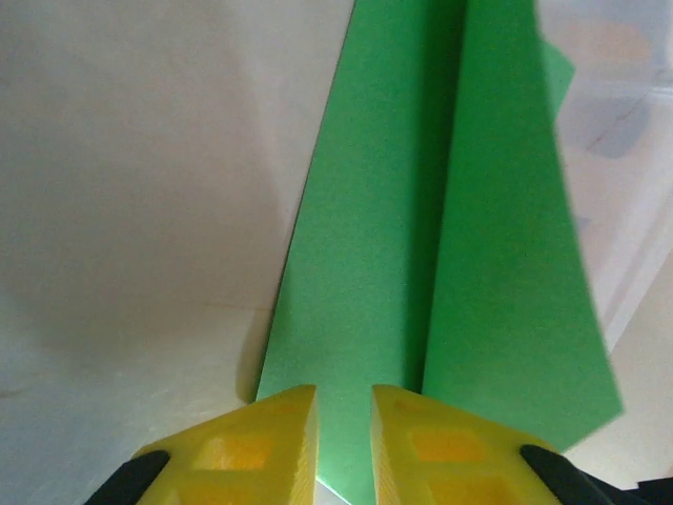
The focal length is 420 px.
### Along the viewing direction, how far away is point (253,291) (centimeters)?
7.6

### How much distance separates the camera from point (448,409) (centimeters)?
7.6

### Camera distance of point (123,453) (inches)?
2.8

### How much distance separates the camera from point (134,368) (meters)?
0.066

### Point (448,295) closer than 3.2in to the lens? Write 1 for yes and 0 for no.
0

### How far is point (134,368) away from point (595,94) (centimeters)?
16.9

